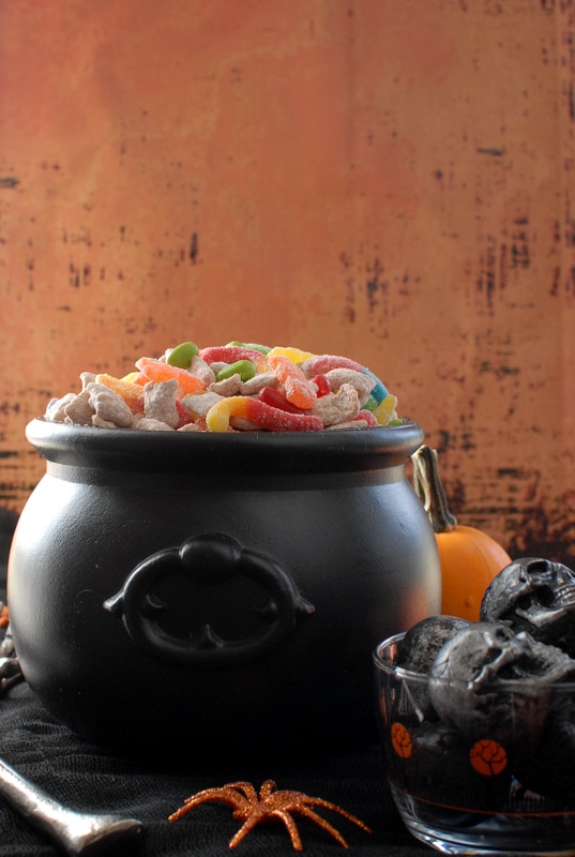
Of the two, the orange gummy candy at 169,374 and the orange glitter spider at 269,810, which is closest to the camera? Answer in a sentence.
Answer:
Comparing the orange gummy candy at 169,374 and the orange glitter spider at 269,810, the smaller distance from the camera belongs to the orange glitter spider.
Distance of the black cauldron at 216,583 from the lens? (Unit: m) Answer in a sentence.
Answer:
The camera is separated from the black cauldron at 216,583 by 0.633 metres.
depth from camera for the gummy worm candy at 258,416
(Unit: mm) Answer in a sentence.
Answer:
From where the picture was taken, the gummy worm candy at 258,416 is about 667 millimetres away.
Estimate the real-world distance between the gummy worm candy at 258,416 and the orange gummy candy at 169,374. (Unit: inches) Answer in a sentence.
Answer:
The segment joining the gummy worm candy at 258,416 and the orange gummy candy at 169,374 has a length of 2.6 inches.
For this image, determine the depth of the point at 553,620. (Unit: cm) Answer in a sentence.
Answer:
From the lens, the point at 553,620 is about 61.2 centimetres away.
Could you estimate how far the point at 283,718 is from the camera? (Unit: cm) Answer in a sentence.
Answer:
The camera is separated from the point at 283,718 by 64.9 centimetres.
